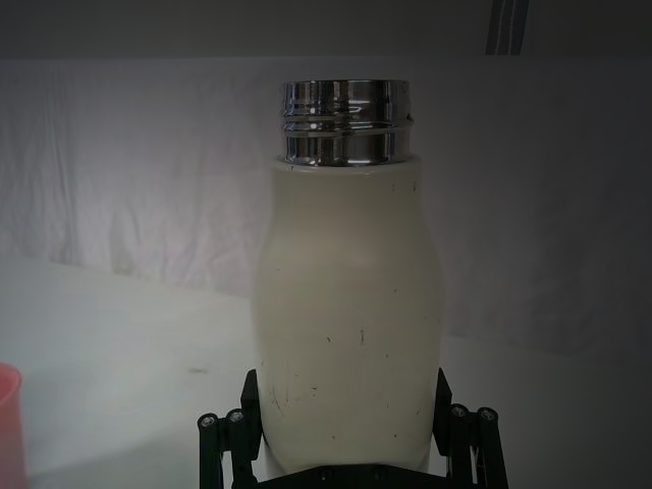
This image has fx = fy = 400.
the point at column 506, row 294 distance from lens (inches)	19
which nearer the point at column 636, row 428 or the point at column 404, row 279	point at column 404, row 279
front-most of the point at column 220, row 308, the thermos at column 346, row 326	thermos at column 346, row 326
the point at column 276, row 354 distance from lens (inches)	5
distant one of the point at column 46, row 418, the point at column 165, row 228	point at column 165, row 228
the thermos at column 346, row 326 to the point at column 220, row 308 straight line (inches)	17
